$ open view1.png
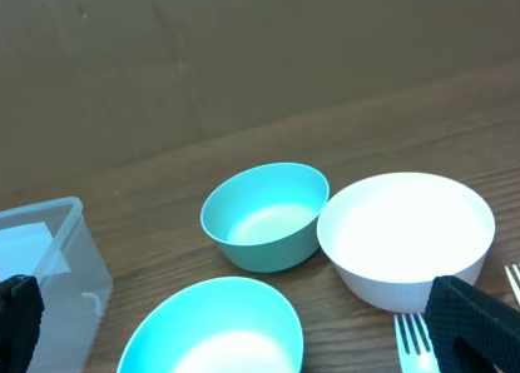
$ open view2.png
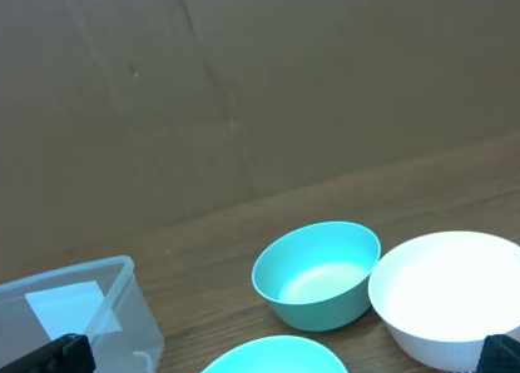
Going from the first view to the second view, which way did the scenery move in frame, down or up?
Down
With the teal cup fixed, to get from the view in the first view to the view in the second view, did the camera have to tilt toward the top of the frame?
Yes
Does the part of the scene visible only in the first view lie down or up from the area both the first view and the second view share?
Down
